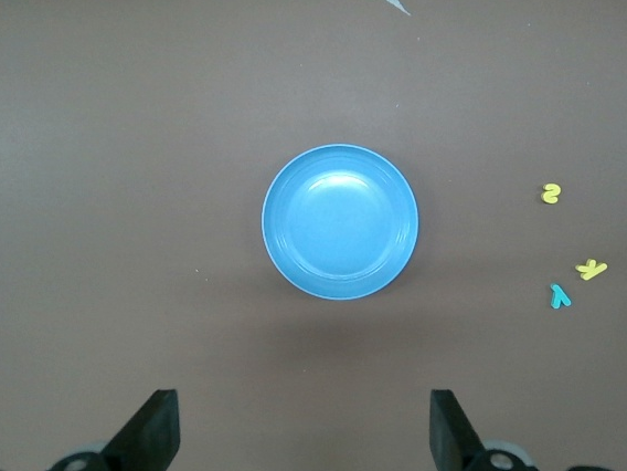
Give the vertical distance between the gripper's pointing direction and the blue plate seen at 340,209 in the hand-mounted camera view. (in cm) Up 6.3 cm.
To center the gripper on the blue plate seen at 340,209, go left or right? Right.
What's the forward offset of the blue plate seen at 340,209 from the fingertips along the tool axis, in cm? 40.1 cm.
